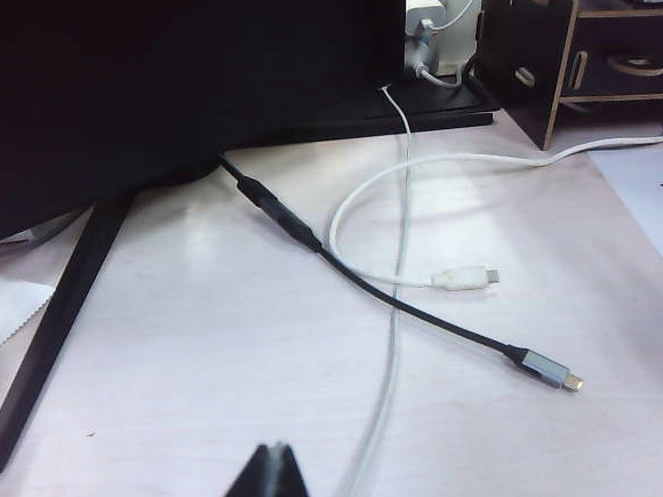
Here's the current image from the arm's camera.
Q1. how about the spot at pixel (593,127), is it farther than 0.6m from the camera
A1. nope

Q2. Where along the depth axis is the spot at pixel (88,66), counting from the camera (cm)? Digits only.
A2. 28

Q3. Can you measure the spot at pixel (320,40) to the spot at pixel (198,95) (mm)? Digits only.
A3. 103

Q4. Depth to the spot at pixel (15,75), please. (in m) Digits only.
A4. 0.26

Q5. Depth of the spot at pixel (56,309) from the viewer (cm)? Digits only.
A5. 30

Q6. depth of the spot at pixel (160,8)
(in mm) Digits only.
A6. 293

